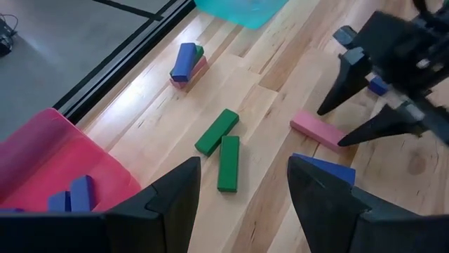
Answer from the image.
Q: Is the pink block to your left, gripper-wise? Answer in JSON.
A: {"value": false}
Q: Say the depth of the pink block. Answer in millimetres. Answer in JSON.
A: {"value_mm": 303}
